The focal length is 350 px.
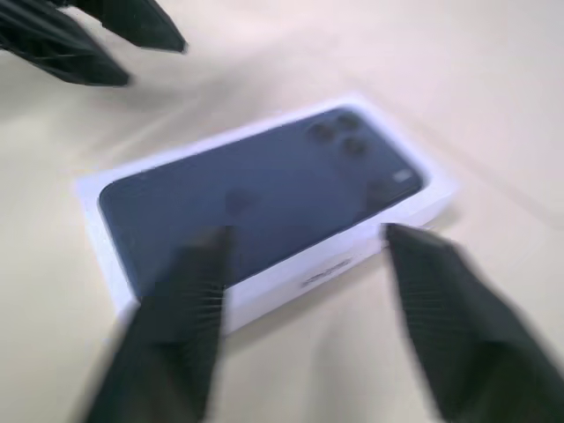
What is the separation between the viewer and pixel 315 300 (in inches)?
6.08

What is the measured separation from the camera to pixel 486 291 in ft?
0.225

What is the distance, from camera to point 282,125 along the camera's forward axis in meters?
0.199

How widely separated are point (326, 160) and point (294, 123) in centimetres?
3.4

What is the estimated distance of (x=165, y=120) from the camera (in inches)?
9.46

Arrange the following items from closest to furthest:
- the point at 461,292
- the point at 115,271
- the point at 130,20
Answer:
the point at 461,292
the point at 115,271
the point at 130,20

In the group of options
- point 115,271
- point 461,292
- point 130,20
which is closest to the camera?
point 461,292

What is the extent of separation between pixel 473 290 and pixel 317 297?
93 millimetres

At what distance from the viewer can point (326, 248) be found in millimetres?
146

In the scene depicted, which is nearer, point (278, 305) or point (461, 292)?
point (461, 292)

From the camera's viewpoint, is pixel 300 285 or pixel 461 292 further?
pixel 300 285

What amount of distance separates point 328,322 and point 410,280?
0.239ft

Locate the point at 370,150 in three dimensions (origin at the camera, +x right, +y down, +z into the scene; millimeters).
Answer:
(51, -34, 192)

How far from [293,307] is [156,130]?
0.154 meters

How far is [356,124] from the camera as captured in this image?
205mm

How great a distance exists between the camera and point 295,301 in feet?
0.502

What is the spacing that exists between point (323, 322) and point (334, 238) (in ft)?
0.119

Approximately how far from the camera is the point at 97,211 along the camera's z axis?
5.95 inches

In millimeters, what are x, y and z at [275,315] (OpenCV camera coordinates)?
(-1, 45, 149)

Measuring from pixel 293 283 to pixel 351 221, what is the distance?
39mm

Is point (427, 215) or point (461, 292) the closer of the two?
point (461, 292)

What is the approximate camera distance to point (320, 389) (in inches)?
5.27

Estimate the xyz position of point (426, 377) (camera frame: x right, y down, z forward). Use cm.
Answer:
(3.2, 3.6, 7.4)
